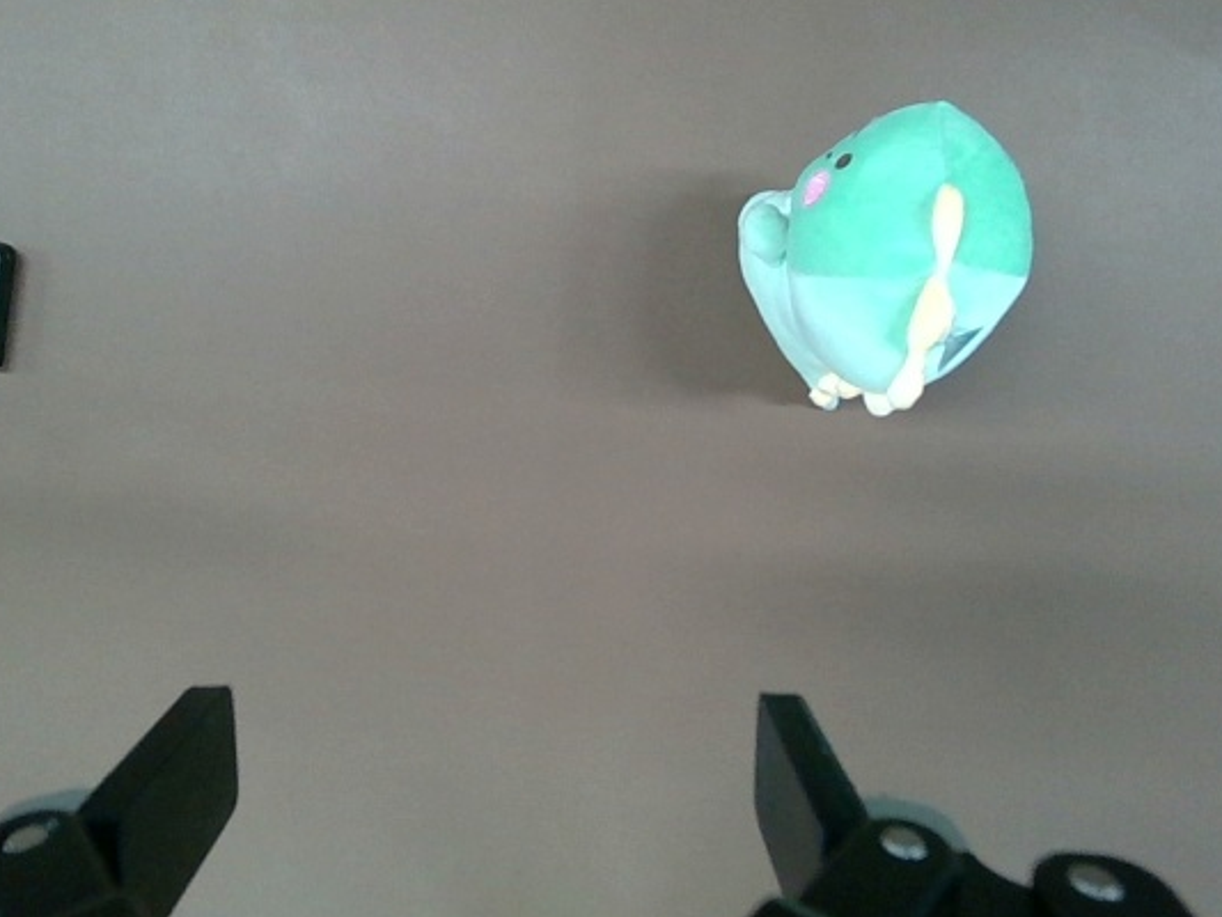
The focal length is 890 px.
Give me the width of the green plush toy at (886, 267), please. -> Roughly 10.8 centimeters.
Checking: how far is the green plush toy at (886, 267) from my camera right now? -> Approximately 36.5 centimeters.
